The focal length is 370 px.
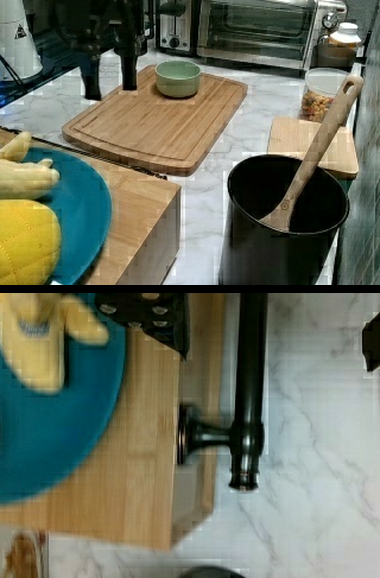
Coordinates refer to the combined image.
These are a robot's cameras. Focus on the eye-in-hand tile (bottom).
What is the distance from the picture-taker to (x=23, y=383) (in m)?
0.285

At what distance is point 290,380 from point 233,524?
15.7 cm

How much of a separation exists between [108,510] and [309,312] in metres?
0.255

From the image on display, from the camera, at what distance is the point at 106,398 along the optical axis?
0.247 metres

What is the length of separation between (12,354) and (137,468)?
0.357 feet

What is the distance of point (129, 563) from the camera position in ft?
1.378

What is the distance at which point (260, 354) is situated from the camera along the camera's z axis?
27.7 centimetres

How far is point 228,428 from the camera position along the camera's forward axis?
289 millimetres

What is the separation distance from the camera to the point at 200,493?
346 mm

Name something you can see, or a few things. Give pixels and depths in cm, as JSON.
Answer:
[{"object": "blue plate", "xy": [64, 442], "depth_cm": 26.9}, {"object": "handle", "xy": [249, 382], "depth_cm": 27.7}]

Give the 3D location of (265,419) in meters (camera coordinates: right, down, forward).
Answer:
(0.075, -0.016, 0.364)

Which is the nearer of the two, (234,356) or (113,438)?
(113,438)

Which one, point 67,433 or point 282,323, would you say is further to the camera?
point 282,323

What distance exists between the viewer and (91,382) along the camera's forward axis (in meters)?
0.261

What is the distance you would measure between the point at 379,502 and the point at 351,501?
0.077 feet

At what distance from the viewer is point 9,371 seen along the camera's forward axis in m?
0.288

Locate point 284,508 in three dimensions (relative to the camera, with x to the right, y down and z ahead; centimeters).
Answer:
(9.4, 7.3, 36.2)

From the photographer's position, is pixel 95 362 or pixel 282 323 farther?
pixel 282 323
